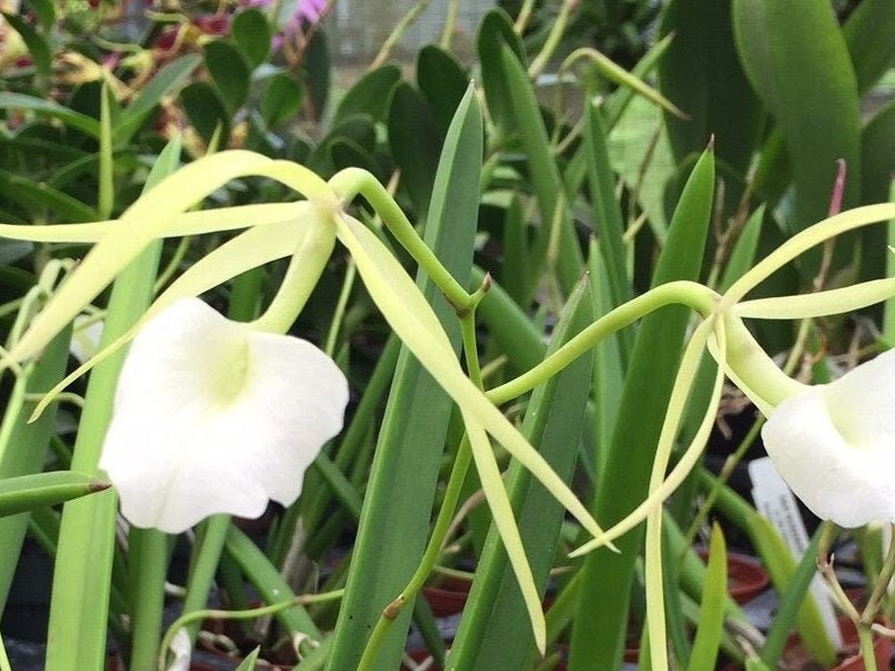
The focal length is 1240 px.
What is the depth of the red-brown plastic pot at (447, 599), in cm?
98.3
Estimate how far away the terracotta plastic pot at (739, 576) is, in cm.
103.8
